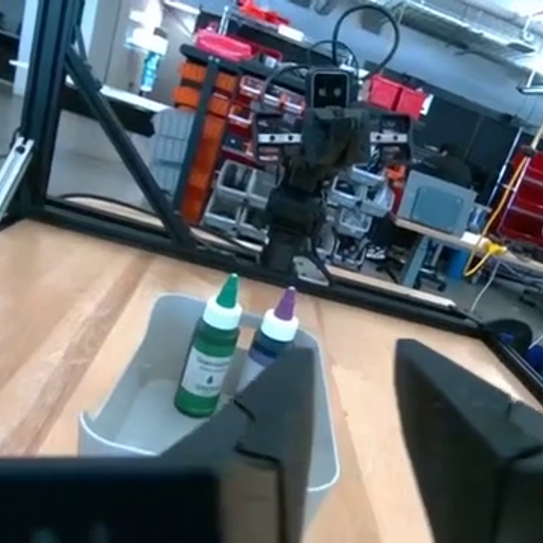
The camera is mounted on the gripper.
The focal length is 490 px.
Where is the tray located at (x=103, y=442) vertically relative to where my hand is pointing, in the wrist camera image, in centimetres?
down by 10.0
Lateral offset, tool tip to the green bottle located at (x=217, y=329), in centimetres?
left by 7.9
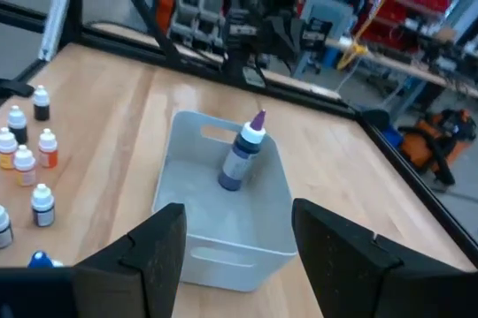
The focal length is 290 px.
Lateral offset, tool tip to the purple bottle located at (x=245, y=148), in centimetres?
right by 2.9
